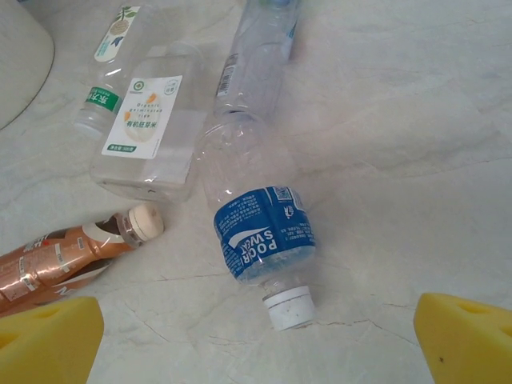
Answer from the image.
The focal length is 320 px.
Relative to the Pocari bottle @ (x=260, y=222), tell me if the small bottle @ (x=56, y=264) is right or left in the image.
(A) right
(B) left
B

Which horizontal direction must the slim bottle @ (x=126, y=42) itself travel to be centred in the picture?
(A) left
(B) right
B

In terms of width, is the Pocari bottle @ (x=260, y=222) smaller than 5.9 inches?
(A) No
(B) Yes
B

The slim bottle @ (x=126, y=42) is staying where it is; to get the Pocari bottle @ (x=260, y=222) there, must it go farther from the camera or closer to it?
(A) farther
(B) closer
A

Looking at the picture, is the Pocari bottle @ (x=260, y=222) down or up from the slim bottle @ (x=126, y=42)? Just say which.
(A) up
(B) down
B

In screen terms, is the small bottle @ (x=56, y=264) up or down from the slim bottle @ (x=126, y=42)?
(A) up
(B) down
B

